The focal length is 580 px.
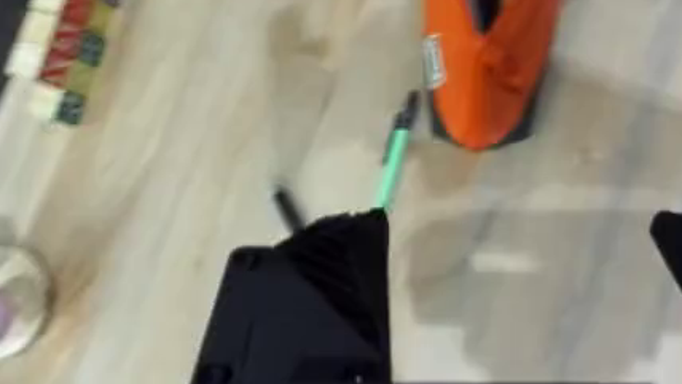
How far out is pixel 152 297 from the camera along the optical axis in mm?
512

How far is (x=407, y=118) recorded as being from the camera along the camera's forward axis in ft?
1.516

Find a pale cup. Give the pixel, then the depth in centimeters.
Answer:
(26,306), 53.3 centimeters

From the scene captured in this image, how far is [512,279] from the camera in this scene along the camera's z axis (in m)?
0.426

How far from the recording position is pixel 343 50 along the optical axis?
49.5 cm

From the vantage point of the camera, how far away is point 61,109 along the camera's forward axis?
539mm

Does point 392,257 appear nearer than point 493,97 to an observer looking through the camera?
No

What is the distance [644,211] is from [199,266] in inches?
14.01

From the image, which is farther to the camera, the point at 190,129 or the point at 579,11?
the point at 190,129

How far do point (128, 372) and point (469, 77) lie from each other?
1.217 feet

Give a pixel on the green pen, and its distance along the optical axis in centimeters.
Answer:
[394, 168], 46.0 centimeters

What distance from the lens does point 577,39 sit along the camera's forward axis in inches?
17.28

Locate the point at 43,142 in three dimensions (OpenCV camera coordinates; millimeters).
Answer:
(-277, -47, 570)

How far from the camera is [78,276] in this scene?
536 mm

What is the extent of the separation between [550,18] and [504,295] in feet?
0.686

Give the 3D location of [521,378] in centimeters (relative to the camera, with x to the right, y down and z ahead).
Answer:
(13.1, 13.5, 41.4)

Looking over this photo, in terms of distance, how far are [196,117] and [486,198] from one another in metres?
0.264

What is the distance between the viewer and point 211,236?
1.653 ft

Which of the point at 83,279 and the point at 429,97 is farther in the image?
the point at 83,279
